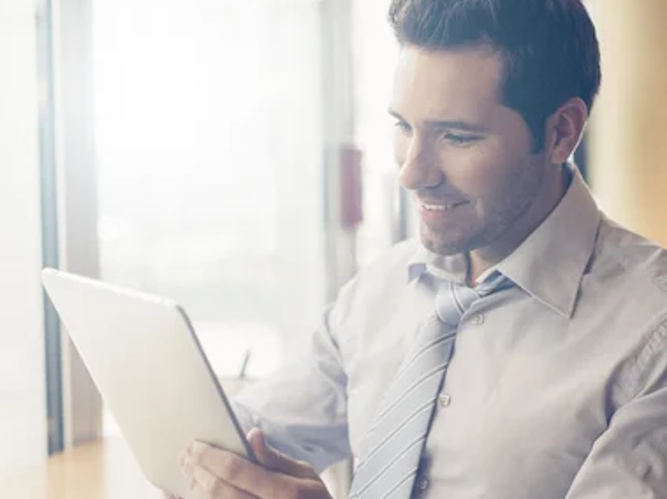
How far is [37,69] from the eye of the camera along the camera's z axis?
7.52ft

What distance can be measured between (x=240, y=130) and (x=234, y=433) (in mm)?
2387

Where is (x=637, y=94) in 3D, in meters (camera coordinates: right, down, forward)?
(1.68, -0.86, 6.29)

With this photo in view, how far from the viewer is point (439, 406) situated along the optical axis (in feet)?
5.18

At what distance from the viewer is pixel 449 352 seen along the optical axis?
161cm

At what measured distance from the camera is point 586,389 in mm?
1447

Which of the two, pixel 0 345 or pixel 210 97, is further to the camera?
pixel 210 97

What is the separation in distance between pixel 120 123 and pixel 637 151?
13.9 feet

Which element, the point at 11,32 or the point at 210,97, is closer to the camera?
the point at 11,32

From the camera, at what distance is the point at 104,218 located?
2567 millimetres

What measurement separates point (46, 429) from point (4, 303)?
0.88 feet

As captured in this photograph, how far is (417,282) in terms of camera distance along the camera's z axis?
175 centimetres

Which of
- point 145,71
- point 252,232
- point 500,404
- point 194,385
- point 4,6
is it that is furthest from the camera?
point 252,232

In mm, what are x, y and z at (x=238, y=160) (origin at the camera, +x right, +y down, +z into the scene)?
(-289, -271, 3524)

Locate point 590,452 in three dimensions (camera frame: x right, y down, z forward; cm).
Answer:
(32, 25, 142)

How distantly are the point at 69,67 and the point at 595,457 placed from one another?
1386mm

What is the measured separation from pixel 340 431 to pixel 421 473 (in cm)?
30

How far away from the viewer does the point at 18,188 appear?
7.54 feet

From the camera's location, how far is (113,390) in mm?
1396

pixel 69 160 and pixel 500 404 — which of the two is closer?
pixel 500 404

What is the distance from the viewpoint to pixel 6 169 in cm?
229

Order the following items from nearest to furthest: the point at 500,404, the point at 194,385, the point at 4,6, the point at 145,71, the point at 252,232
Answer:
1. the point at 194,385
2. the point at 500,404
3. the point at 4,6
4. the point at 145,71
5. the point at 252,232

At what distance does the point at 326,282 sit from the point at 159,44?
1.13 meters
